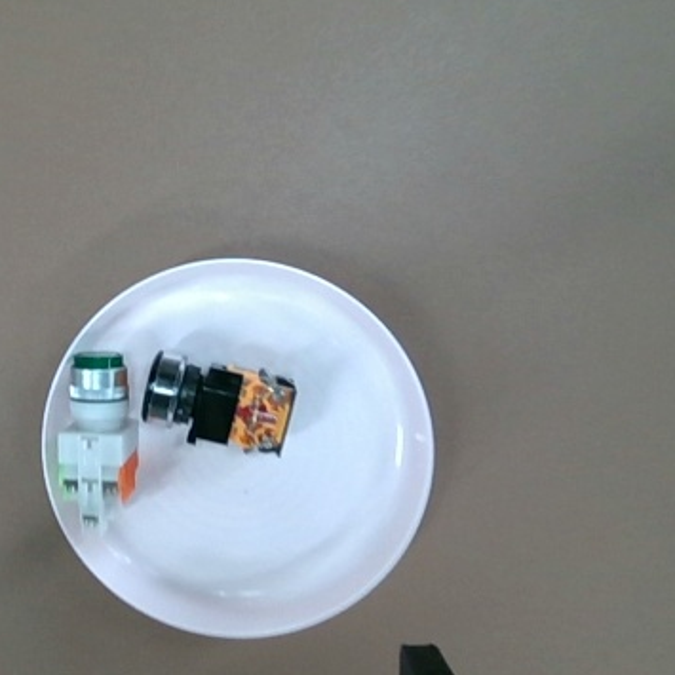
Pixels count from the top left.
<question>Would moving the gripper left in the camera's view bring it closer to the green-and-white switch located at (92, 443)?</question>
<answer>yes</answer>
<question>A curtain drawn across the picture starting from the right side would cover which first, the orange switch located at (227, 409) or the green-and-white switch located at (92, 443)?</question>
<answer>the orange switch</answer>
